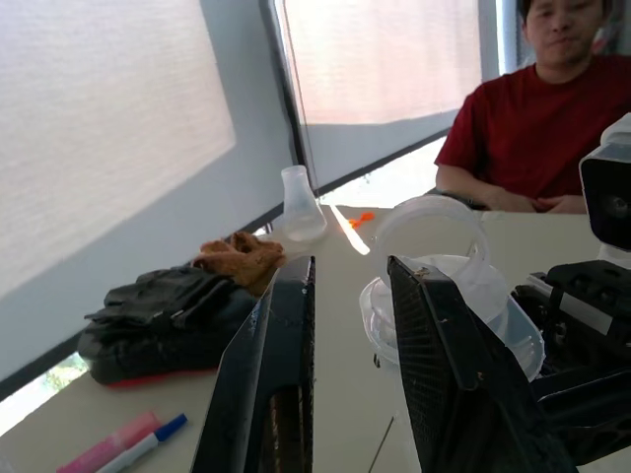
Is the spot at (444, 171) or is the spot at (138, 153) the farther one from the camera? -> spot at (444, 171)
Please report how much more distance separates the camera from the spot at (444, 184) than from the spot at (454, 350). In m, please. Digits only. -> 1.076
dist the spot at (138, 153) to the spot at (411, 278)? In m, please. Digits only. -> 0.813
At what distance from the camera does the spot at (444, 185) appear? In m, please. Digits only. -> 1.141
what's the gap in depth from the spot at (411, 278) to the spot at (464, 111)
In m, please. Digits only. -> 0.981
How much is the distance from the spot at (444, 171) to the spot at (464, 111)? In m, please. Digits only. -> 0.173
